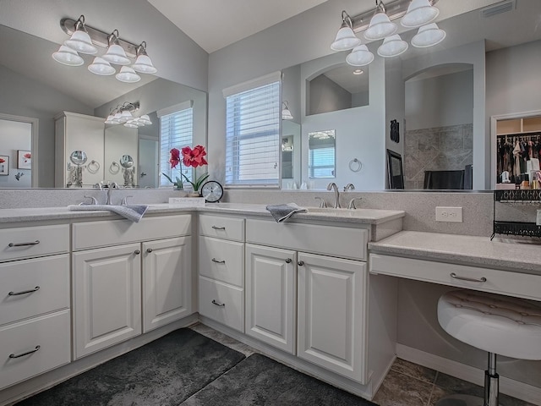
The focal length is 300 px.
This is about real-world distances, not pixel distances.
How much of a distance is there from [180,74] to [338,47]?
5.13 ft

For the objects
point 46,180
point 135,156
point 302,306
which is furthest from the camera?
point 135,156

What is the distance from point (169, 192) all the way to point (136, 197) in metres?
0.34

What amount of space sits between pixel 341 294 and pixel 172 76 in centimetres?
245

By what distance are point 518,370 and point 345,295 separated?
98 centimetres

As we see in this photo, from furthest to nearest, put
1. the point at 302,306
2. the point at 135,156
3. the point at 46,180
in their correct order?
the point at 135,156, the point at 46,180, the point at 302,306

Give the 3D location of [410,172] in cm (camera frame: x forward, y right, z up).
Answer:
(189, 87, 19)

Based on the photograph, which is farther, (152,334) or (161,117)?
(161,117)

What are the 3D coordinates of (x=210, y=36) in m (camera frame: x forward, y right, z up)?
(2.94, -0.58, 1.61)

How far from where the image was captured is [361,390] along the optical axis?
159cm

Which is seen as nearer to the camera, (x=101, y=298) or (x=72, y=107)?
(x=101, y=298)

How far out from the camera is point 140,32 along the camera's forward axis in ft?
8.57

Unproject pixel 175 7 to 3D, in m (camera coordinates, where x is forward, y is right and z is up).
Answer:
(2.66, -0.83, 1.71)

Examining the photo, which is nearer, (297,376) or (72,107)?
(297,376)

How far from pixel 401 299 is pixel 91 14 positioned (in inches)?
119

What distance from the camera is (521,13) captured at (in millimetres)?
1578

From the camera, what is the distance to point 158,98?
9.00 ft

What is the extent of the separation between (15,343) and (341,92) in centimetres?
242

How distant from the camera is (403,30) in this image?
1927 mm

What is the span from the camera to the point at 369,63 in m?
2.07

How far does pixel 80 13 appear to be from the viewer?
7.37 ft

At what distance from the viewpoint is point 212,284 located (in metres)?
2.22

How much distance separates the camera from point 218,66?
3.07m
